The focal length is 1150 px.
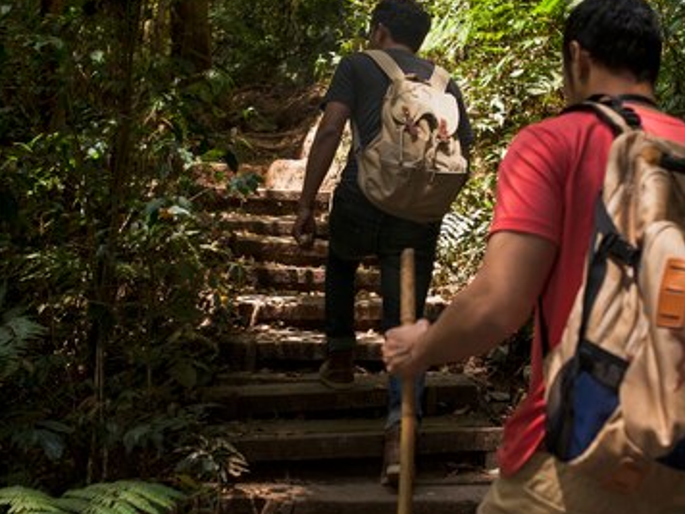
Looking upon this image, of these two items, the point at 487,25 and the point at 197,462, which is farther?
the point at 487,25

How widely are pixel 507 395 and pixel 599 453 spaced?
5237mm

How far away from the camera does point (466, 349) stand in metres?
2.51

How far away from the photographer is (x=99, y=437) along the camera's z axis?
5.57 metres

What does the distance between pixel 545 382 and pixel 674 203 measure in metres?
0.46

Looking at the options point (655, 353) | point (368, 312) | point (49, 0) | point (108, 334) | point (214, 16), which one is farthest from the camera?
point (214, 16)

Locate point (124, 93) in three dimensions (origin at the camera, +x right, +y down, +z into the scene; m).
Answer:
(-1.07, -0.80, 5.66)

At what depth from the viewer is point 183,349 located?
23.0ft

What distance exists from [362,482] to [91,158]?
2294 mm

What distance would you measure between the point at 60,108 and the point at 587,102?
388 cm

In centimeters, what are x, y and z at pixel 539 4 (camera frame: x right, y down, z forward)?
(161, -206, 923)

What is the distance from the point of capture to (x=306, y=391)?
22.6 ft

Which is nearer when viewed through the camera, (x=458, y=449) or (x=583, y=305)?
(x=583, y=305)

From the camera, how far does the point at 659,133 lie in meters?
2.43

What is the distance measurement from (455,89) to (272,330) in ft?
9.51

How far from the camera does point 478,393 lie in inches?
277

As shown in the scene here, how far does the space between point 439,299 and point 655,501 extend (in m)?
5.93

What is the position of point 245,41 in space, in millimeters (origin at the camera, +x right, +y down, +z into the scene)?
(-1419, -3152, 16772)

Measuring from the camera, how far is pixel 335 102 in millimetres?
5768

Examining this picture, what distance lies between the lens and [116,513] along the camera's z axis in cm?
352

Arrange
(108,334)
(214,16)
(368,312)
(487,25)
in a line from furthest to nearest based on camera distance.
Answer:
(214,16)
(487,25)
(368,312)
(108,334)

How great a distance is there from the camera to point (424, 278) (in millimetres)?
5946

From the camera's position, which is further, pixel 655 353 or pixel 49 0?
pixel 49 0
